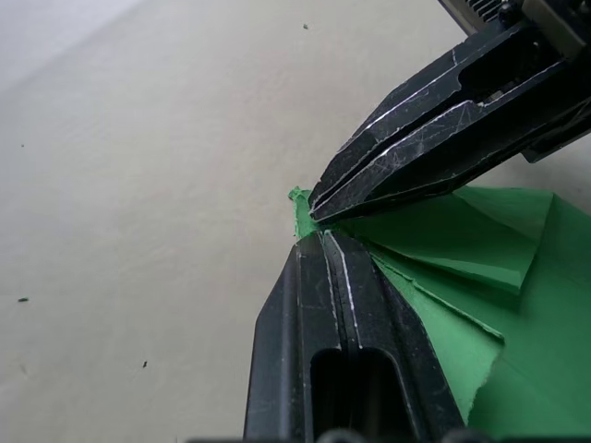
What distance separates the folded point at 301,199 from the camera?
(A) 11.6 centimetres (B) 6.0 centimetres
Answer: A
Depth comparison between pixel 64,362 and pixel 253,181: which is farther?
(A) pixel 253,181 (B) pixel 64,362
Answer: A
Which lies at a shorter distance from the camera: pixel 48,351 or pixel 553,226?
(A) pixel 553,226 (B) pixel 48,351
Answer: B
